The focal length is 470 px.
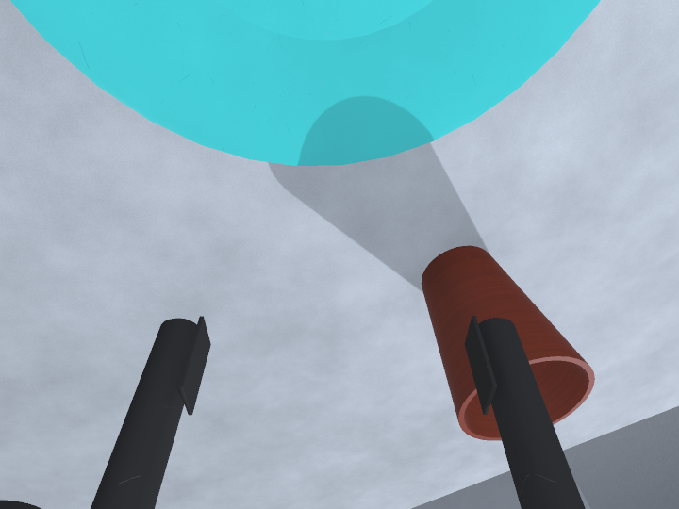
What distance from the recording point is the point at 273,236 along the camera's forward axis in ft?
0.916

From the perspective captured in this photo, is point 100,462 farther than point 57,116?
Yes

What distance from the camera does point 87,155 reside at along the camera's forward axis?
9.09 inches

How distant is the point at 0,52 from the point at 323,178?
0.504 feet

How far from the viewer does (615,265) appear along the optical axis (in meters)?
0.346

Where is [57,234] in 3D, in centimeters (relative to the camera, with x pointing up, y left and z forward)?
(1.1, 15.2, 25.5)

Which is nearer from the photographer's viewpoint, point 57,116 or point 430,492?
point 57,116

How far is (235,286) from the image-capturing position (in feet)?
0.979

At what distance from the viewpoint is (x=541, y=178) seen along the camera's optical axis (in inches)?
11.22

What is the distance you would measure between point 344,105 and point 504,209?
0.130 m

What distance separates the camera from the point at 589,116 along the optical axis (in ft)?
0.865

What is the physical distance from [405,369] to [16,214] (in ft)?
0.938

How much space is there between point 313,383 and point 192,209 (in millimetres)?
182

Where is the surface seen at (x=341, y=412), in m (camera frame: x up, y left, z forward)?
(-0.136, -0.002, 0.407)

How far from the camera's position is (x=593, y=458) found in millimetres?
2452

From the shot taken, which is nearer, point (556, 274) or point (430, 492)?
point (556, 274)

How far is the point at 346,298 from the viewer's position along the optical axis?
0.322 m

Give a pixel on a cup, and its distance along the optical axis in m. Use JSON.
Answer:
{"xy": [486, 296], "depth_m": 0.265}
